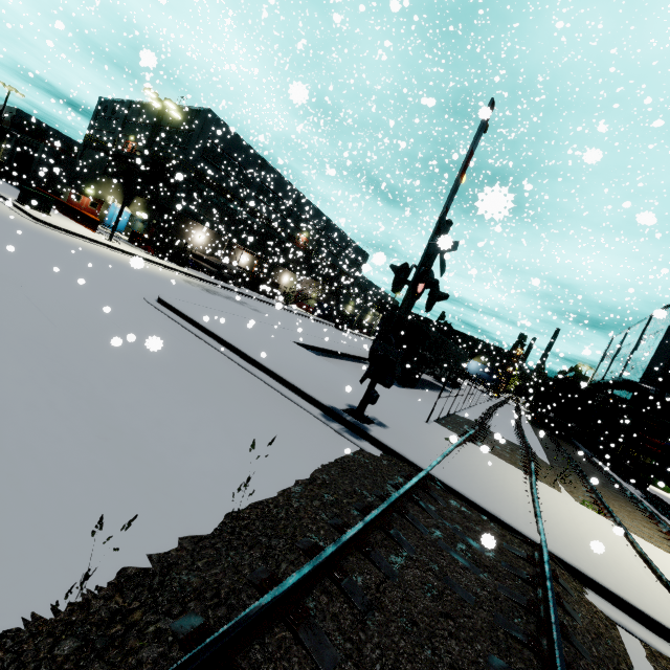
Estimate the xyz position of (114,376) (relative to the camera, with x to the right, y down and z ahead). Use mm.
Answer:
(-3538, 664, 5379)

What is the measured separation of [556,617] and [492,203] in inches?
182

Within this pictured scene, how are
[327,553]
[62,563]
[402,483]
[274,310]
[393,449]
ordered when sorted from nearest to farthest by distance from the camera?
1. [62,563]
2. [327,553]
3. [402,483]
4. [393,449]
5. [274,310]

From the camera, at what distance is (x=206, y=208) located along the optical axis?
3703cm

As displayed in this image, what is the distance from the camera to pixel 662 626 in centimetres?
487

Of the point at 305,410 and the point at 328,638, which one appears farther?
the point at 305,410

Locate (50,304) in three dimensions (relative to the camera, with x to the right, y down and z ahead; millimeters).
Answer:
(-6154, -669, 7254)

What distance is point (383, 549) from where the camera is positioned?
395 centimetres

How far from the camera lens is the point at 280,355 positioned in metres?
11.2

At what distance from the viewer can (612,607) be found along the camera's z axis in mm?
5082

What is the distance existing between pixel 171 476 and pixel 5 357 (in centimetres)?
305

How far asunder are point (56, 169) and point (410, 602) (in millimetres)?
12530

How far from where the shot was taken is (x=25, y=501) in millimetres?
2689

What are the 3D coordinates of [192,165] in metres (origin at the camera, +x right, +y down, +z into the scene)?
(-13.08, -15.48, 30.67)

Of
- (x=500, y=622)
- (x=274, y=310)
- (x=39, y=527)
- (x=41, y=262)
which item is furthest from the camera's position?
(x=274, y=310)

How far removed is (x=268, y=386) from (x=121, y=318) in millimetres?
4083

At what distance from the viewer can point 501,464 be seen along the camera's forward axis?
10148 mm

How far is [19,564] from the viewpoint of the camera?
2.25m

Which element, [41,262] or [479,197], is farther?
[41,262]

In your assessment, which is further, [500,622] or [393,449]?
[393,449]

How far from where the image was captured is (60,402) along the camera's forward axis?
411 cm

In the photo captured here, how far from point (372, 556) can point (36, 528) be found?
3.05 meters

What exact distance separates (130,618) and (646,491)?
27045 mm
